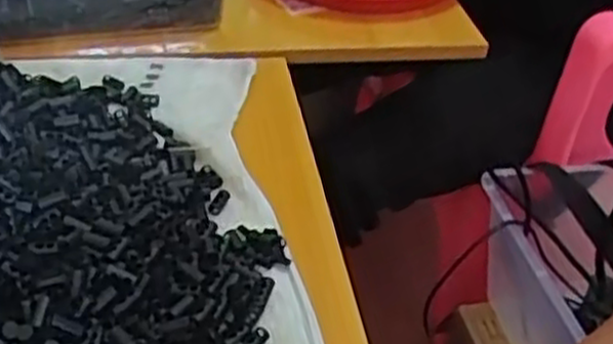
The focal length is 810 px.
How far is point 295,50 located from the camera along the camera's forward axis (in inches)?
29.39

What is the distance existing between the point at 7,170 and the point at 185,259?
0.122 metres

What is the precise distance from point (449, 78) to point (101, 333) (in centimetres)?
61.3

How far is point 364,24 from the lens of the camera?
782mm

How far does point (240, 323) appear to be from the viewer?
45.6 cm

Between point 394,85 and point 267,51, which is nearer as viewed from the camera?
point 267,51

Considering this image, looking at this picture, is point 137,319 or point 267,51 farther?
point 267,51

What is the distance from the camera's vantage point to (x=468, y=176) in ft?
2.933

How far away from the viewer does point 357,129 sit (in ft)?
2.941

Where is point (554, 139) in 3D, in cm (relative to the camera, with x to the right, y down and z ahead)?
(26.1, -3.5, 87.6)

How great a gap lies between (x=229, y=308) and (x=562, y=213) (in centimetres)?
51.9

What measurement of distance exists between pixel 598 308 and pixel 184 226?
500 millimetres

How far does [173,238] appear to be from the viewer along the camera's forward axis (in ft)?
1.629

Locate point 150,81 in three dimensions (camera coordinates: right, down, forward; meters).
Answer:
(-0.131, -0.076, 0.670)

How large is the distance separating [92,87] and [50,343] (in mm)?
277

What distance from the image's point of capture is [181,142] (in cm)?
59.5

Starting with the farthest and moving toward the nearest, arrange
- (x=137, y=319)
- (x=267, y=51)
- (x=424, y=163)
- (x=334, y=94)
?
(x=334, y=94)
(x=424, y=163)
(x=267, y=51)
(x=137, y=319)

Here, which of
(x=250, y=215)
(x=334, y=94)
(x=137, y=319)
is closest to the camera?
(x=137, y=319)

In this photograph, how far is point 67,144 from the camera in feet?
1.772

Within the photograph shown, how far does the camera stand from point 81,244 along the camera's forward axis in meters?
0.473

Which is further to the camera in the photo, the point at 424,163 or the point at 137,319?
the point at 424,163

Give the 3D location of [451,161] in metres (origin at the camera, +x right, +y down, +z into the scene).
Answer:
(0.156, -0.012, 0.888)

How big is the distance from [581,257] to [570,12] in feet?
0.889
